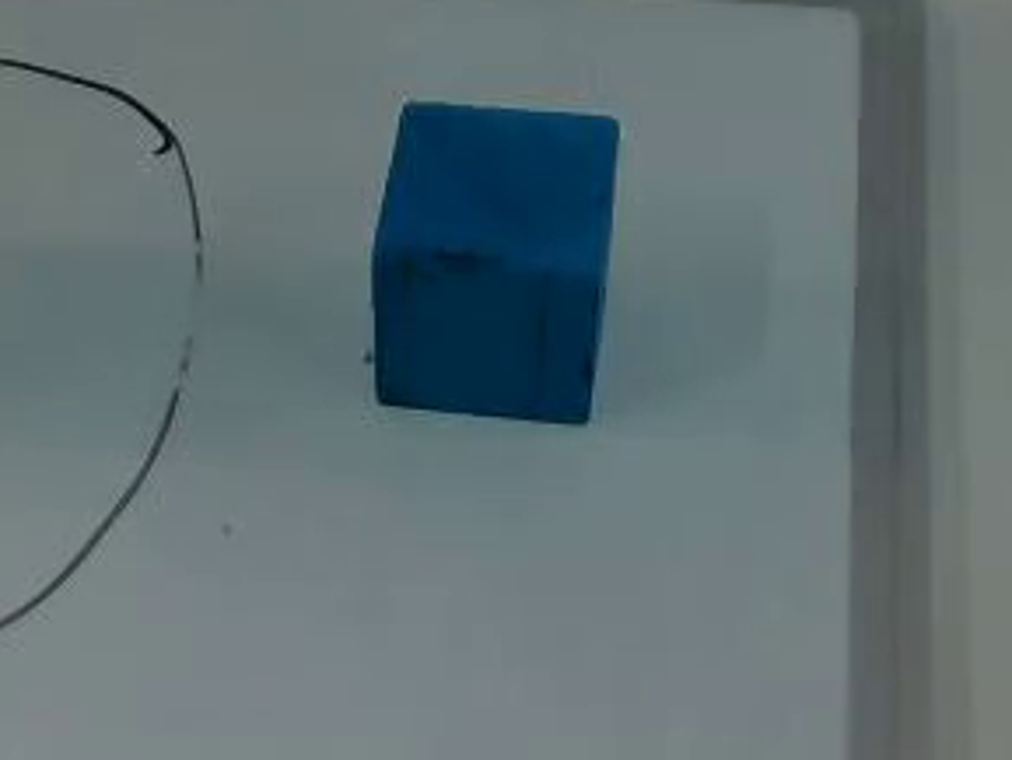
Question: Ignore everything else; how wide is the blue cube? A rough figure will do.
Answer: 5 centimetres

